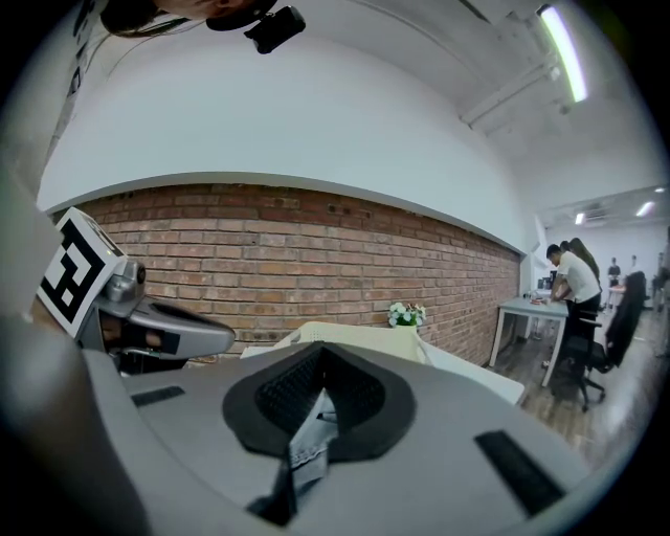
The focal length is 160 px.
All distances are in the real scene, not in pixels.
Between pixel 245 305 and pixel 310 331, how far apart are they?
0.971 ft

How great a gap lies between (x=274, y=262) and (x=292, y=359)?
0.589 metres

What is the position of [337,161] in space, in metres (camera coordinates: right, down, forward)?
(0.031, -0.431, 0.572)

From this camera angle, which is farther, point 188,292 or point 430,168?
point 430,168

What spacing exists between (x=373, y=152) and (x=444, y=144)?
0.730 meters

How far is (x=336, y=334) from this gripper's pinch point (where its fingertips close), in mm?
438

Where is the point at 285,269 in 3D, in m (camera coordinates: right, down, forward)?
(-0.185, 0.008, 0.641)

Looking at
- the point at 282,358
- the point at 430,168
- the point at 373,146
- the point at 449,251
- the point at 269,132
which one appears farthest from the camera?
the point at 449,251

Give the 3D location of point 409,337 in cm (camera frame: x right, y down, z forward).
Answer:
(25.0, 22.0, 44.0)

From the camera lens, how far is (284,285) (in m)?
0.638

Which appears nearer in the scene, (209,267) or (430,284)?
(209,267)

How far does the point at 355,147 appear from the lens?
0.598 metres

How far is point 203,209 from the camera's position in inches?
21.29

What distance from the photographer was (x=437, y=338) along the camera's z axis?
2.920 feet

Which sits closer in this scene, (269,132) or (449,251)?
(269,132)

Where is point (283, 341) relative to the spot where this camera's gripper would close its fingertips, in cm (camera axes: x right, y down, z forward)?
(-11.0, 13.4, 26.0)

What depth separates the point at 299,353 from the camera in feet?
0.305

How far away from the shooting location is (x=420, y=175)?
2.313ft

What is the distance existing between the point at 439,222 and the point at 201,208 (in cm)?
132.6

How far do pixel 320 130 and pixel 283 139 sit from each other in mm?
175

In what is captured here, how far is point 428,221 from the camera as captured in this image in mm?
881

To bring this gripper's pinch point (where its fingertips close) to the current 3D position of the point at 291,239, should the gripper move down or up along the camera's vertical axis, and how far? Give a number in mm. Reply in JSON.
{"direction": "up", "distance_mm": 173}

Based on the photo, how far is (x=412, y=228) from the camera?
83.9 centimetres

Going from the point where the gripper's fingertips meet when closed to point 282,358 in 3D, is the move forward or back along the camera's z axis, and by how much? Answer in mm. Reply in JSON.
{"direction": "back", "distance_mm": 24}

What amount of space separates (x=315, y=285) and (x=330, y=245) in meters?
0.188

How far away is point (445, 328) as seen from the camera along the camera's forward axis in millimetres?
916

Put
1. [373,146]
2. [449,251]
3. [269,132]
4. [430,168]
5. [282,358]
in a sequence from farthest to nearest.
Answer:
1. [449,251]
2. [430,168]
3. [373,146]
4. [269,132]
5. [282,358]
